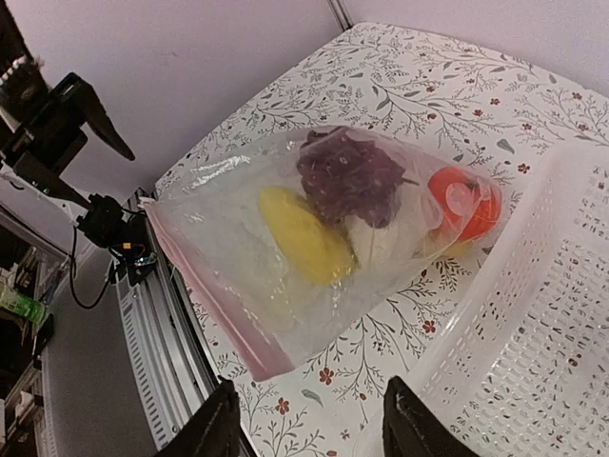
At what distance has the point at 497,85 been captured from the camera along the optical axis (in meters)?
0.438

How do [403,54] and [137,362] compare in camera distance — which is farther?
[403,54]

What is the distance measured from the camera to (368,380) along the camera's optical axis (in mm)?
308

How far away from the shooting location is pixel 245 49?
719mm

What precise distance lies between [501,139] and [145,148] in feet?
2.471

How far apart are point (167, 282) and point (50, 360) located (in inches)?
18.27

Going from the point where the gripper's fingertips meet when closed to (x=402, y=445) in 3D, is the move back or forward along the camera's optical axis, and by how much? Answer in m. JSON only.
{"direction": "back", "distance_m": 0.022}

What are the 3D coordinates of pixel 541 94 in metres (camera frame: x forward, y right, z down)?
(0.387, 0.371, -0.207)

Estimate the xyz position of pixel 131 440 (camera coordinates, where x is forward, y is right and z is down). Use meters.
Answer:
(0.378, -0.271, 0.331)

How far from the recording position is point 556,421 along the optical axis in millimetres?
198

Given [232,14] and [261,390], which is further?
[232,14]

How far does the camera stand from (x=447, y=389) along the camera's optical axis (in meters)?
0.225

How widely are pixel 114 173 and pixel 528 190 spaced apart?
842 mm

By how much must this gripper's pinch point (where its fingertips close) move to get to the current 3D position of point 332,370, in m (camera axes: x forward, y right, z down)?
(0.237, 0.028, 0.105)

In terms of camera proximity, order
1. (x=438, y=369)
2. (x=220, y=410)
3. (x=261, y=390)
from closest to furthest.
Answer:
1. (x=220, y=410)
2. (x=438, y=369)
3. (x=261, y=390)

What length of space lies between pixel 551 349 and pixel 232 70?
828 millimetres

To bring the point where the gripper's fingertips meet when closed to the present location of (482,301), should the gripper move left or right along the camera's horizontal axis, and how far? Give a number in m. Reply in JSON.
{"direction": "right", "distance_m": 0.131}

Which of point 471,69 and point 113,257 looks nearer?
point 471,69

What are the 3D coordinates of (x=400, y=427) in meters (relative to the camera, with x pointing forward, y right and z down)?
(0.073, 0.025, 0.053)

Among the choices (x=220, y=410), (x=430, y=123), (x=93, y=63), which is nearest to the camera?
(x=220, y=410)

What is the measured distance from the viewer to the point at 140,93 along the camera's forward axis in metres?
0.644

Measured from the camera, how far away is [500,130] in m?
0.392

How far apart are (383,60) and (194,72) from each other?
43.6 centimetres

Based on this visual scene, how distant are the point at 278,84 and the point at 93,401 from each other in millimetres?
799

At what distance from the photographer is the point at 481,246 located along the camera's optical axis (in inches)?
12.91

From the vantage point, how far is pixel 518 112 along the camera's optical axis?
1.288 ft

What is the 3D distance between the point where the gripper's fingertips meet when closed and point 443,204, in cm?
23.8
